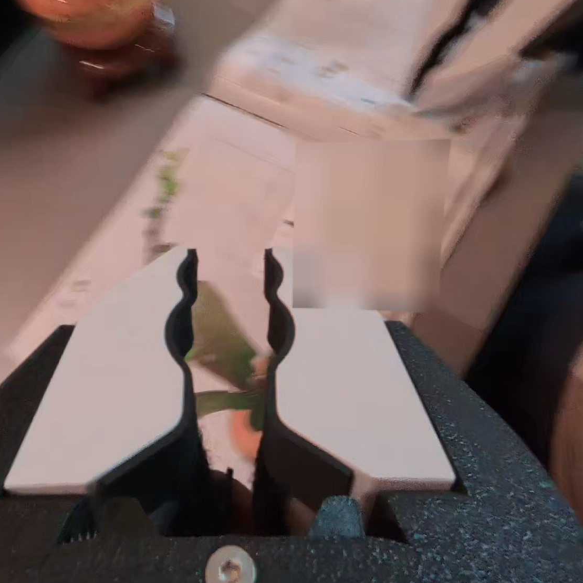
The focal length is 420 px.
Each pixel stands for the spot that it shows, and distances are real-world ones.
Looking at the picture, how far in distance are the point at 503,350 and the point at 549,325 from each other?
0.094ft

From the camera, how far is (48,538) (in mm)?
53

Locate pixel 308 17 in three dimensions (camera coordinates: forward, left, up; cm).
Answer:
(28.3, -0.8, 18.4)

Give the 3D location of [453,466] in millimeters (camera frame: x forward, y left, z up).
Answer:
(70, -24, -27)

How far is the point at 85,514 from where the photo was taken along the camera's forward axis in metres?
0.060

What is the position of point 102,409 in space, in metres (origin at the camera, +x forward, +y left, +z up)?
(0.071, 0.034, -0.021)

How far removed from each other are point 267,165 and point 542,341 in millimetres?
194

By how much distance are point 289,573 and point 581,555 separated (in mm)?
38

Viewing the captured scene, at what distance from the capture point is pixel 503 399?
0.275 m

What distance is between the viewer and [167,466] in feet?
0.226

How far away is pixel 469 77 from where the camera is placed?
22.7 cm

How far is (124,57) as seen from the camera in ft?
0.820

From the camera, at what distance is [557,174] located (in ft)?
0.795

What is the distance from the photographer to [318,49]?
0.273 metres

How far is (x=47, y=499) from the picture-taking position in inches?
2.28
